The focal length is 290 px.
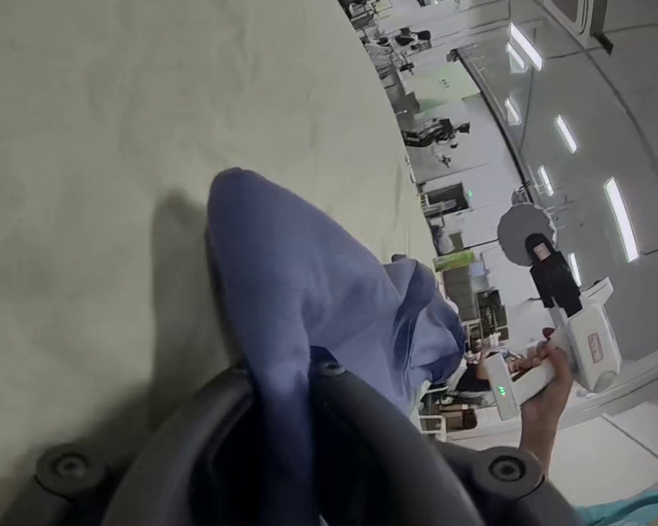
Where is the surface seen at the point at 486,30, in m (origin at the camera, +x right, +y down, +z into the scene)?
(4.166, -5.505, 5.073)

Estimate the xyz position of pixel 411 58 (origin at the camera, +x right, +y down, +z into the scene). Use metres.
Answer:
(2.260, -5.021, 6.030)

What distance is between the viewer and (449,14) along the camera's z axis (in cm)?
479.9

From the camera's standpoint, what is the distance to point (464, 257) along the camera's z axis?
0.968 metres

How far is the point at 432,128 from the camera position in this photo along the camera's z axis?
421.9 centimetres

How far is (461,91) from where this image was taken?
14.899ft

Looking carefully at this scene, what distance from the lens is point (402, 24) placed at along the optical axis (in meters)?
5.285

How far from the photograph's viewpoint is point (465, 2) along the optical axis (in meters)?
4.601

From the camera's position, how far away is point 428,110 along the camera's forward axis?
15.767 feet

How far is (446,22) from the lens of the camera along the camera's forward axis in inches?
196.97

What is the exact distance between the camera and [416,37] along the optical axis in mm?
3783
